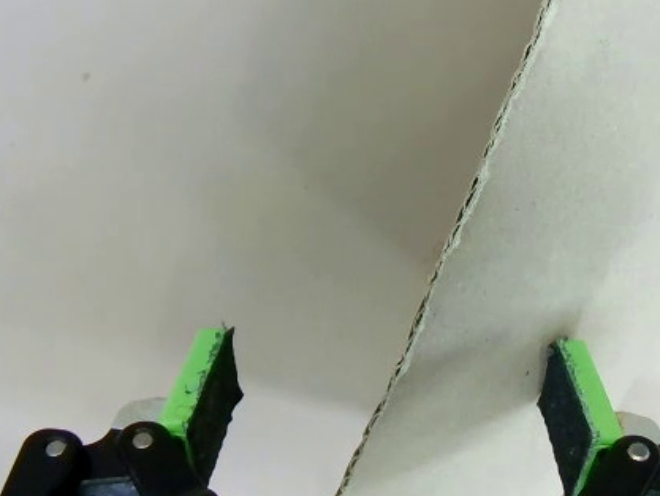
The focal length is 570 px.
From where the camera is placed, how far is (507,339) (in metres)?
0.13

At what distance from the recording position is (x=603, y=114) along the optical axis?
0.11 meters

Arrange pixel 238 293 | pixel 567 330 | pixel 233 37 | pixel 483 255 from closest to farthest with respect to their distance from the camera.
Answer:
pixel 483 255
pixel 567 330
pixel 233 37
pixel 238 293

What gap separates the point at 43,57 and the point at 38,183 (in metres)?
0.06

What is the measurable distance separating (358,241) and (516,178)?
0.17 m

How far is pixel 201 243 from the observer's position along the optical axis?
281 mm

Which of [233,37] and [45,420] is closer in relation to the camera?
[233,37]

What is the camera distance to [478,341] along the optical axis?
0.13 m

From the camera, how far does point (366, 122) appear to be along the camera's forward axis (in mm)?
261

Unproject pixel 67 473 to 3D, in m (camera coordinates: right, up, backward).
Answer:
(-0.046, -0.040, -0.088)

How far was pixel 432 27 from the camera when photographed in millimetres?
245

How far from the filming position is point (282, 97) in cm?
25.6

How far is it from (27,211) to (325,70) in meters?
0.17

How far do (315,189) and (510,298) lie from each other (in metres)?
0.16

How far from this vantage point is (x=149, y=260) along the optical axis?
28.4 cm

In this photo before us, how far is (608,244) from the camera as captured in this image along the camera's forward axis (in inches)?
5.21

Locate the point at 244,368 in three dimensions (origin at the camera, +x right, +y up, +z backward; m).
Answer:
(-0.047, -0.066, -0.308)

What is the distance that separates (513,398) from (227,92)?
0.605ft

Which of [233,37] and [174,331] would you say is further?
[174,331]

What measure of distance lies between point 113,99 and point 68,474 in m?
0.21

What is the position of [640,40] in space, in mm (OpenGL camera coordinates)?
(70, 46, -110)

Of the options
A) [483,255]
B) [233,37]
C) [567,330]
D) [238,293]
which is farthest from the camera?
[238,293]

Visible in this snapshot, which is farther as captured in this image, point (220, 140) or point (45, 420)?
point (45, 420)
